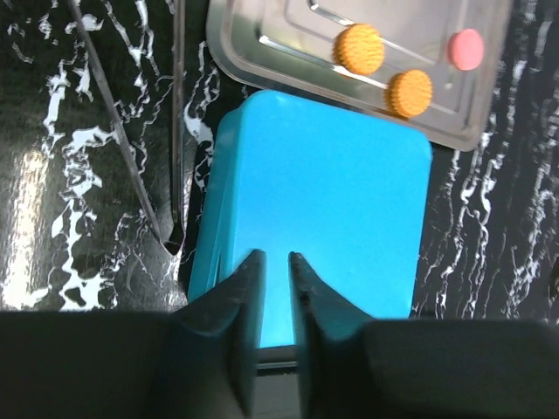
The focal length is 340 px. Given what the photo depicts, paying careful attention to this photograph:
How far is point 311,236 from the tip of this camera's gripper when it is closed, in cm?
11.2

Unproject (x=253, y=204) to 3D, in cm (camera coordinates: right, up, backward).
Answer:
(-1.9, 0.6, -23.5)

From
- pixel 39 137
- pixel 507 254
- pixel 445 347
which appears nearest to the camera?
pixel 445 347

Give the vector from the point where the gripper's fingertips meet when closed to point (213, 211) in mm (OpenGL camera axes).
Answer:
(-49, 20, -109)

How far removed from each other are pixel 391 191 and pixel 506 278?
0.338 m

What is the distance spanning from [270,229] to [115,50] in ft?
0.563

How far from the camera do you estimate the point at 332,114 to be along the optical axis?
0.847 ft

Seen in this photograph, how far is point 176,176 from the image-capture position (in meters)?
0.275

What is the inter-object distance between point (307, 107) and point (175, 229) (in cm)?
14.3

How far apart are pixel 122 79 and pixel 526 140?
1.696 ft

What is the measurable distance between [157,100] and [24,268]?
0.154 m

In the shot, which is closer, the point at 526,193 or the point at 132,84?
the point at 132,84

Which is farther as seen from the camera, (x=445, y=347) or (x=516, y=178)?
(x=516, y=178)

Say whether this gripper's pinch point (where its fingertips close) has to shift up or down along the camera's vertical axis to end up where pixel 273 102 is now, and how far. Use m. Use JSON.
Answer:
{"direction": "up", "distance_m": 0.096}

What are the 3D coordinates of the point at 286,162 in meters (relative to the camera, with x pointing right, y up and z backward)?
(0.004, 0.036, -0.244)

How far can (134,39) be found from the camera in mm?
249

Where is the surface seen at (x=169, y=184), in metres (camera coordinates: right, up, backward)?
(-0.090, 0.023, -0.273)

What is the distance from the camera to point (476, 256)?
46.0 cm

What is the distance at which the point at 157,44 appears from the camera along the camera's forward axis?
25.6 cm

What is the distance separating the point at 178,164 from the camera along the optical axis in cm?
27.4

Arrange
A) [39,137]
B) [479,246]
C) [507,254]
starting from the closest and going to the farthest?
1. [39,137]
2. [479,246]
3. [507,254]

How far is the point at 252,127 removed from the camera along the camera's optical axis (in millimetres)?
231

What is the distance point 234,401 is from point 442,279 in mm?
452

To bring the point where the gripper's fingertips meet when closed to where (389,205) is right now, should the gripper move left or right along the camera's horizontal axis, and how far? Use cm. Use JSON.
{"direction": "right", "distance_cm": 9.5}

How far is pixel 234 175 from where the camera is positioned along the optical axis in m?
0.230

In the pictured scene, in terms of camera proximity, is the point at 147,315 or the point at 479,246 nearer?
the point at 147,315

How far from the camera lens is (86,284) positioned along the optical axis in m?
0.256
